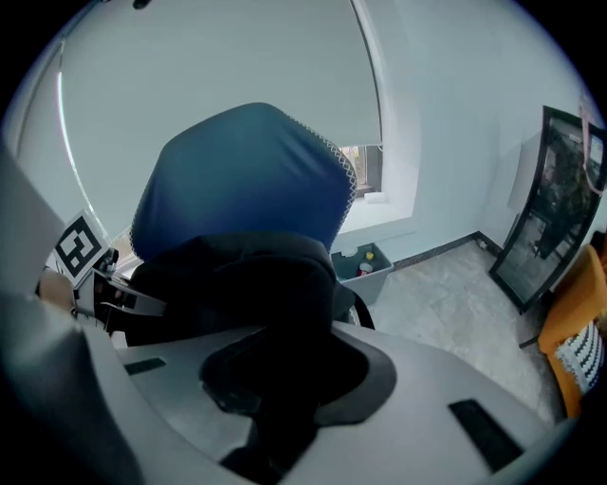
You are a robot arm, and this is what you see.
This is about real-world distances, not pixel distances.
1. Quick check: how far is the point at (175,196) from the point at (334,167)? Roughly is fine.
31 centimeters
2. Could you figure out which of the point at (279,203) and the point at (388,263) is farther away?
The point at (388,263)
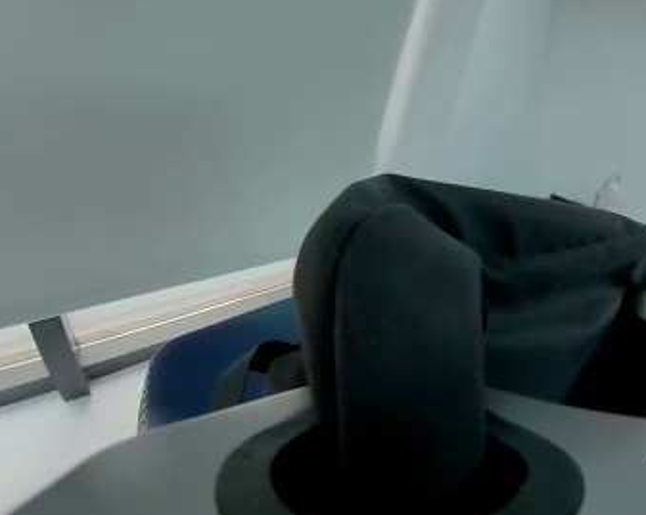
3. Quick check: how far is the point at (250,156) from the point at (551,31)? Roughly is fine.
174 centimeters
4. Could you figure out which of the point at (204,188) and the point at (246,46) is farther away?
The point at (204,188)
